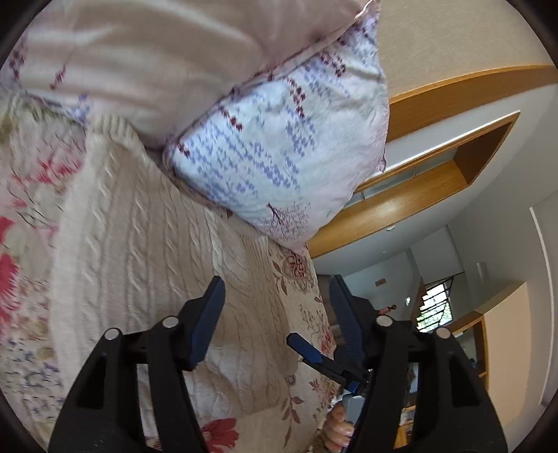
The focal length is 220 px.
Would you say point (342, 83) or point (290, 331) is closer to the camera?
point (342, 83)

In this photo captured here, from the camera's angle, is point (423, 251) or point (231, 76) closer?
point (231, 76)

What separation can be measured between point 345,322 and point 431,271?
4.654 metres

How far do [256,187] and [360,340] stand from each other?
247mm

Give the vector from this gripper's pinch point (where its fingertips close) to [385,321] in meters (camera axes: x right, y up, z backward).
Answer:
(0.045, -0.004, 0.055)

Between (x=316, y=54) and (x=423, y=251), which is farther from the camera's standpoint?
(x=423, y=251)

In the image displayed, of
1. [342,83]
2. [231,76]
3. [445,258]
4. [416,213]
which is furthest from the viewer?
[445,258]

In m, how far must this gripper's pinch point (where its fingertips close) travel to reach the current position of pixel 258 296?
0.185

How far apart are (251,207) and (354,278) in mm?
4787

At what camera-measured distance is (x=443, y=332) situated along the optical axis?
0.060m

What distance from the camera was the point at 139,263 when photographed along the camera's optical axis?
0.457ft

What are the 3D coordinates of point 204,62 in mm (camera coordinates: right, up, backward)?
(-67, 151, -145)

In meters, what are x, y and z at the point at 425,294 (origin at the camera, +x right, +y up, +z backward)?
(3.208, -1.443, -3.667)

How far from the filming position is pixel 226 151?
0.772 feet

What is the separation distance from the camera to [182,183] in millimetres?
240

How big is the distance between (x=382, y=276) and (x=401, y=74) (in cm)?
471.8

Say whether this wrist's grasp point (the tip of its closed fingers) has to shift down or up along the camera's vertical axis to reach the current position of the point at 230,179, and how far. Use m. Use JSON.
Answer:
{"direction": "up", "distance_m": 0.095}

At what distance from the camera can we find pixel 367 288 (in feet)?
14.534

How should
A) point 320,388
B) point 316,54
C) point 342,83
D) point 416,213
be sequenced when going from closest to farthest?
1. point 316,54
2. point 342,83
3. point 320,388
4. point 416,213

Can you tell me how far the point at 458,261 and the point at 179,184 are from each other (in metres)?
4.713

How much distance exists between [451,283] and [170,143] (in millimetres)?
4948

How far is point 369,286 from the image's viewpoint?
4.429 meters

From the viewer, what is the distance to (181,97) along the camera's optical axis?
6.52 inches

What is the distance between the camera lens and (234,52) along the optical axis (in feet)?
0.496

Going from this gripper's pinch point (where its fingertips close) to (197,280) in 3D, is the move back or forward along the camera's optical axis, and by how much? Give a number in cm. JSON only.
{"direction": "forward", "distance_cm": 6.7}

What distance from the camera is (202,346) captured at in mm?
75

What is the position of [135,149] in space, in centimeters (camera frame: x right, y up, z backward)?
(-14.4, 7.9, -17.1)
